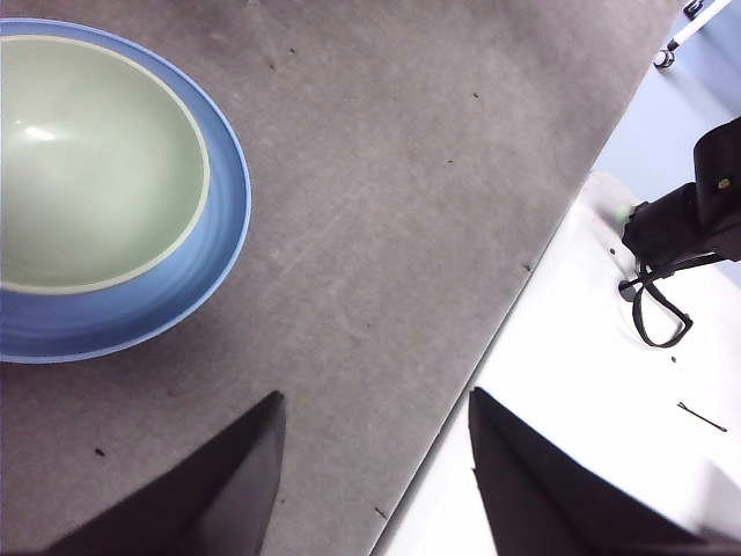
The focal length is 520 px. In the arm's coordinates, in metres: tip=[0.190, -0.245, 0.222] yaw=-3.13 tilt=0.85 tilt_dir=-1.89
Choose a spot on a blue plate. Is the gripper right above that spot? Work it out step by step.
Blue plate: pixel (44, 329)
Spot straight below the gripper: (256, 474)
Error right in the picture ≈ -0.107 m
Error up in the picture ≈ 0.054 m
Picture right, in the arm's axes = (cos(yaw), sin(yaw)) = (cos(-3.13), sin(-3.13)) = (-1.000, -0.012)
Picture up, in the arm's axes = (-sin(yaw), cos(yaw)) = (0.012, -1.000)
Move = error right × picture right + error up × picture up = -0.107 × (-1.000, -0.012) + 0.054 × (0.012, -1.000) = (0.108, -0.053) m
Goal = tip + move = (0.190, -0.245) + (0.108, -0.053) = (0.298, -0.298) m
Length of the move = √(0.108² + (-0.053)²) = 0.120 m
Lined up (within 0.02 m)? 0.120 ≥ 0.02, so no
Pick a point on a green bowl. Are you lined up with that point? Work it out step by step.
Green bowl: pixel (104, 185)
Spot straight below the gripper: (256, 474)
Error right in the picture ≈ -0.099 m
Error up in the picture ≈ 0.138 m
Picture right, in the arm's axes = (cos(yaw), sin(yaw)) = (cos(-3.13), sin(-3.13)) = (-1.000, -0.012)
Picture up, in the arm's axes = (-sin(yaw), cos(yaw)) = (0.012, -1.000)
Move = error right × picture right + error up × picture up = -0.099 × (-1.000, -0.012) + 0.138 × (0.012, -1.000) = (0.101, -0.137) m
Goal = tip + move = (0.190, -0.245) + (0.101, -0.137) = (0.291, -0.382) m
Length of the move = √(0.101² + (-0.137)²) = 0.170 m
Lined up (within 0.02 m)? 0.170 ≥ 0.02, so no
